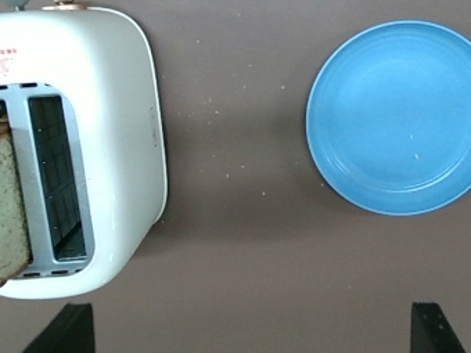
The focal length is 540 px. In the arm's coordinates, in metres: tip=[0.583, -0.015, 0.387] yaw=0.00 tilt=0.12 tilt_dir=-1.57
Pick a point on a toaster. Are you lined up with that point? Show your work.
Toaster: at (64, 69)
Spot straight below the gripper: (278, 94)
Gap right in the image ≈ -0.150 m
Gap up in the image ≈ 0.049 m
Image right, in the arm's axes = (cos(yaw), sin(yaw)) = (cos(0.00), sin(0.00)) = (1.000, 0.000)
Image up, in the arm's axes = (-sin(yaw), cos(yaw)) = (0.000, 1.000)
Move = gap right × image right + gap up × image up = -0.150 × (1.000, 0.000) + 0.049 × (0.000, 1.000) = (-0.150, 0.049) m
Target = tip + move = (0.583, -0.015) + (-0.150, 0.049) = (0.433, 0.034) m
Distance to move = √((-0.150)² + 0.049²) = 0.158 m
Lined up (within 0.02 m)? 0.158 ≥ 0.02, so no
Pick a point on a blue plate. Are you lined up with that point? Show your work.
Blue plate: at (405, 115)
Spot straight below the gripper: (278, 94)
Gap right in the image ≈ 0.130 m
Gap up in the image ≈ -0.024 m
Image right, in the arm's axes = (cos(yaw), sin(yaw)) = (cos(0.00), sin(0.00)) = (1.000, 0.000)
Image up, in the arm's axes = (-sin(yaw), cos(yaw)) = (0.000, 1.000)
Move = gap right × image right + gap up × image up = 0.130 × (1.000, 0.000) + (-0.024) × (0.000, 1.000) = (0.130, -0.024) m
Target = tip + move = (0.583, -0.015) + (0.130, -0.024) = (0.713, -0.039) m
Distance to move = √(0.130² + (-0.024)²) = 0.132 m
Lined up (within 0.02 m)? 0.132 ≥ 0.02, so no
